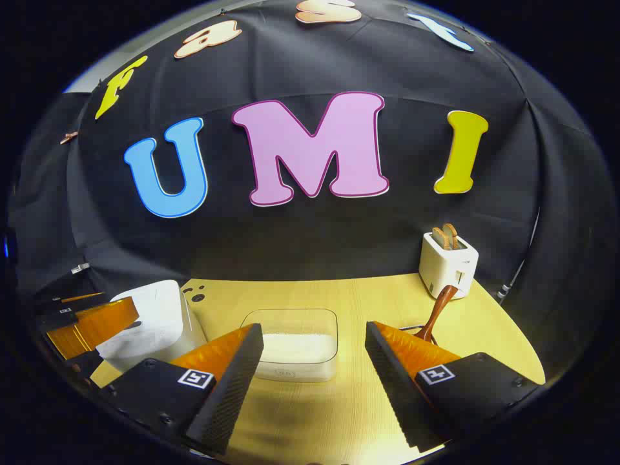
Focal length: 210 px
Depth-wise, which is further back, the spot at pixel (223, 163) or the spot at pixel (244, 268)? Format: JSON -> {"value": "spot at pixel (244, 268)"}
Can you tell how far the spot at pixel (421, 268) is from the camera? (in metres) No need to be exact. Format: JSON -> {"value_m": 0.64}
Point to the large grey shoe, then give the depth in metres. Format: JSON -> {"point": null, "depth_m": null}
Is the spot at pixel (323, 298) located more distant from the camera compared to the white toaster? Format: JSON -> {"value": true}
